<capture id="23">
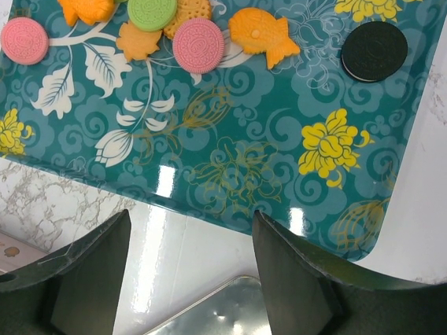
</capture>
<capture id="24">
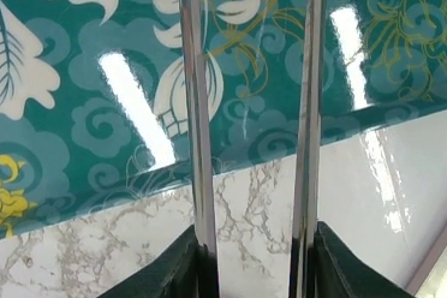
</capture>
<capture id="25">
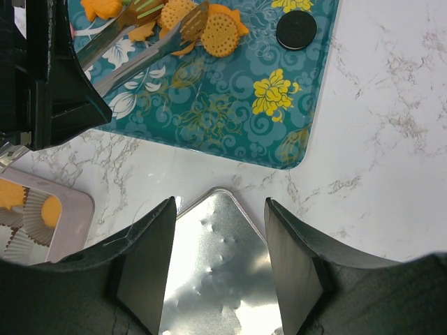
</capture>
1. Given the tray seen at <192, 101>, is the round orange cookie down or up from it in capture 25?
up
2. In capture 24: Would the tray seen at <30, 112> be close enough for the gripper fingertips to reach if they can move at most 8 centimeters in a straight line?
no
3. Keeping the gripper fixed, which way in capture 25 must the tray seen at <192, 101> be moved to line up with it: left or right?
right
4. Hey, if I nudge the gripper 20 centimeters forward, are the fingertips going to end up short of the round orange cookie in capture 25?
yes
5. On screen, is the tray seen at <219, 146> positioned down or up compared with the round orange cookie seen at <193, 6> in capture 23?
down
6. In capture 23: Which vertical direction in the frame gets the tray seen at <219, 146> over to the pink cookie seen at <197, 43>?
up
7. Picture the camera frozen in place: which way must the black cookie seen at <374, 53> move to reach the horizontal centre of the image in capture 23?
left
